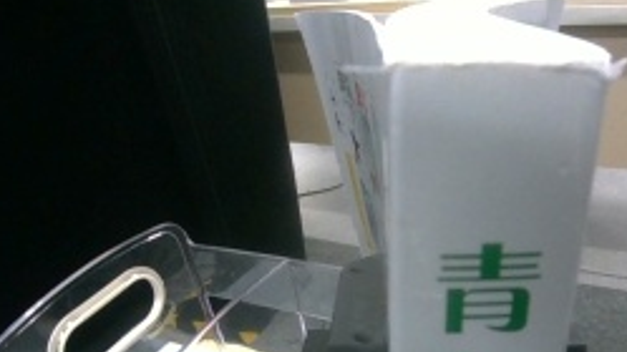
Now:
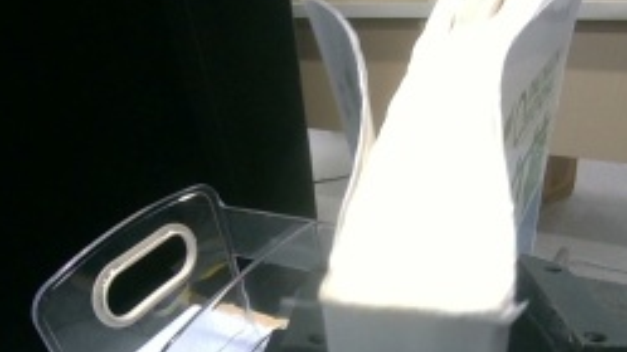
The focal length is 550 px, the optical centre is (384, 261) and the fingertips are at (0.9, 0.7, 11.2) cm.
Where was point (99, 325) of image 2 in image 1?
out of view
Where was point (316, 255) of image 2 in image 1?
[295, 294]
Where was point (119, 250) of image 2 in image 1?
[78, 299]
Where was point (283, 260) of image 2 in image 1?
[262, 299]
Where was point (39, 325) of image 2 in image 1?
out of view
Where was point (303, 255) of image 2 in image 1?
[282, 293]
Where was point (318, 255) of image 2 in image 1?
[298, 293]
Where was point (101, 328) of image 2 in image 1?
out of view
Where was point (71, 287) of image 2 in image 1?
[24, 343]
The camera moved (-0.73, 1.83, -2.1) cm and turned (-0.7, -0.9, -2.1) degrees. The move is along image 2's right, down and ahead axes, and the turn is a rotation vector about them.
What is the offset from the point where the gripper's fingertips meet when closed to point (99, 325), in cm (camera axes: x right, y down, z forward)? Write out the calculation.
Same point in image 1: out of view, so can't triangulate
Depth ≈ 30.9 cm
Right of the camera = (x − centre x) × depth / focal length = (99 − 384) × 30.9 / 550 = -16.0 cm
Down from the camera = (y − centre y) × depth / focal length = (325 − 261) × 30.9 / 550 = 3.6 cm
Offset = (right, down, depth) − fingertips = (-16.0, 3.6, 30.9) − (0.9, 0.7, 11.2) = (-16.9, 2.9, 19.7) cm
If I closed now, would that point be between the fingertips? no
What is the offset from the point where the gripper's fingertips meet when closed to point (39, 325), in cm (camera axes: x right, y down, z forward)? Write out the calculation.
Same point in image 1: out of view, so can't triangulate
Depth ≈ 27.5 cm
Right of the camera = (x − centre x) × depth / focal length = (39 − 384) × 27.5 / 550 = -17.2 cm
Down from the camera = (y − centre y) × depth / focal length = (325 − 261) × 27.5 / 550 = 3.2 cm
Offset = (right, down, depth) − fingertips = (-17.2, 3.2, 27.5) − (0.9, 0.7, 11.2) = (-18.1, 2.5, 16.3) cm
If I closed now, would that point be between the fingertips? no
